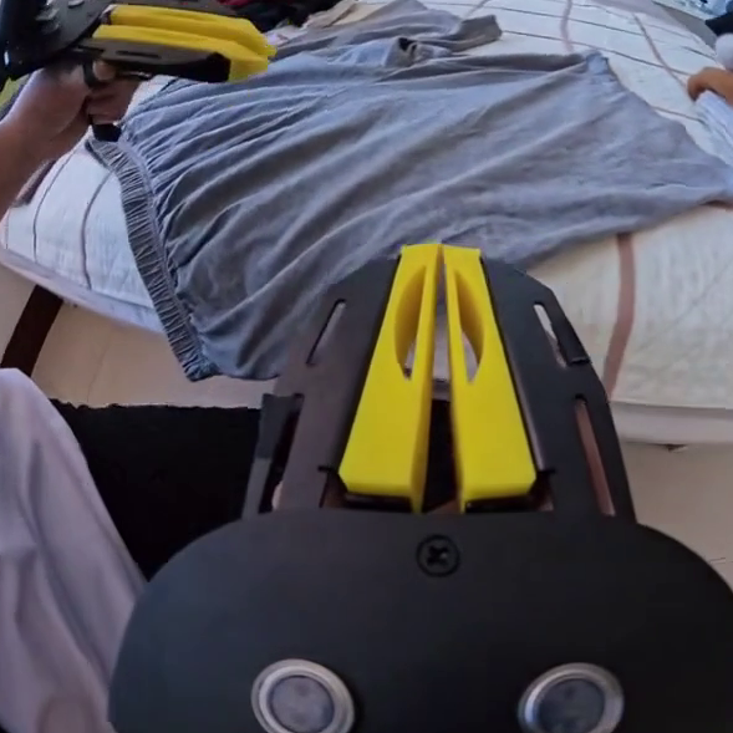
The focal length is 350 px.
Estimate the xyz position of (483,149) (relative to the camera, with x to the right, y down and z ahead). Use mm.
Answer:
(113, -221, 295)

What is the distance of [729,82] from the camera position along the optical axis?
0.171 m

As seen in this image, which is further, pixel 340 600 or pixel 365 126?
pixel 365 126

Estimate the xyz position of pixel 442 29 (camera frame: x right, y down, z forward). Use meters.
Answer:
(0.101, -0.595, 0.419)

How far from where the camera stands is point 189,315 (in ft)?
1.250

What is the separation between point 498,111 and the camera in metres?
0.301

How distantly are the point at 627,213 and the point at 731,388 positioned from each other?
0.676 feet

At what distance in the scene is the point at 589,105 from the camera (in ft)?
0.940

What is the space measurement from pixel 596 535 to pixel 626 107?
52.9 cm

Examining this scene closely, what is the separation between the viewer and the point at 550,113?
0.930 ft

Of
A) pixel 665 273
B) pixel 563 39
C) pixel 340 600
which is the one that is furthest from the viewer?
pixel 563 39

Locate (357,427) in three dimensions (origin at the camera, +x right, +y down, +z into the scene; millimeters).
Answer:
(-2, 13, 73)

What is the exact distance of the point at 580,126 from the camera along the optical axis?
278mm

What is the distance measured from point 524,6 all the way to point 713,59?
0.560m

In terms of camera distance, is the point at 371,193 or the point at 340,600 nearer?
the point at 340,600

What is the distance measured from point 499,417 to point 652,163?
399 mm

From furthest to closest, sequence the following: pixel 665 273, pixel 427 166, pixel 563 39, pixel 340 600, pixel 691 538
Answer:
pixel 691 538 > pixel 563 39 > pixel 427 166 > pixel 665 273 > pixel 340 600

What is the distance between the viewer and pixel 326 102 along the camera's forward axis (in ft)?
1.160

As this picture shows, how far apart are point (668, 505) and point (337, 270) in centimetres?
104.9

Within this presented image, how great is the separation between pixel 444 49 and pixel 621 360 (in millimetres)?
488

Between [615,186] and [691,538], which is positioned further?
[691,538]

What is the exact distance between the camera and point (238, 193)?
33.5 centimetres

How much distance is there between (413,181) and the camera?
29.5 cm
